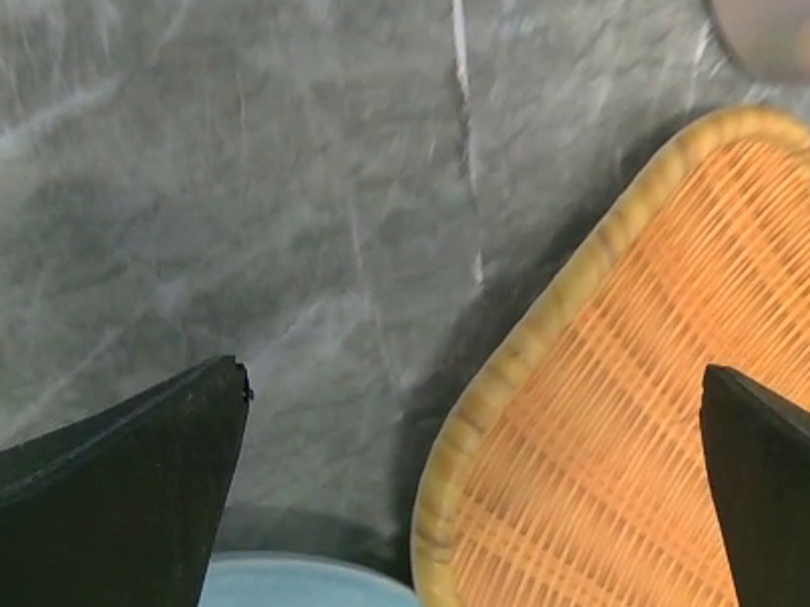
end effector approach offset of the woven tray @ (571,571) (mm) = 7
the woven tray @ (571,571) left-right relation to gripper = right
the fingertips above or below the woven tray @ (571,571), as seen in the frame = above
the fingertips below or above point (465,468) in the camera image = above
